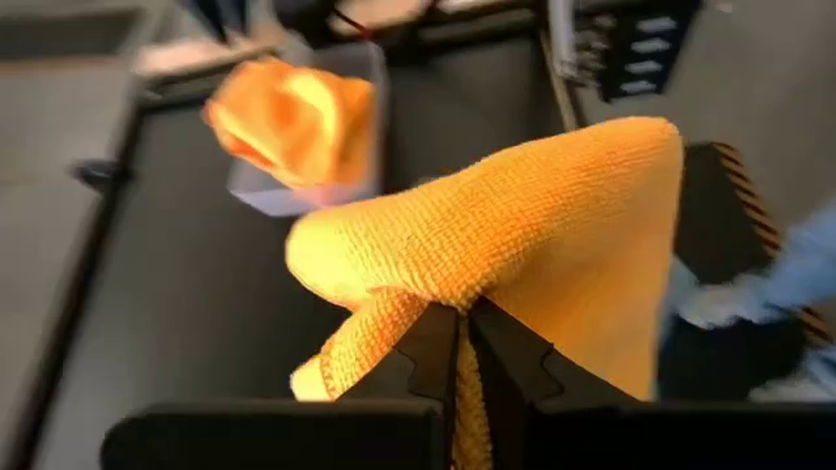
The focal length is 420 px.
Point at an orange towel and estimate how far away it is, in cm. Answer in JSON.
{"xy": [289, 112], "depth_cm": 53.5}
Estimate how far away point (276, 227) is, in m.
0.595
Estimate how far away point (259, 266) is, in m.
0.572
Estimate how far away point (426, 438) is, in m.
0.035
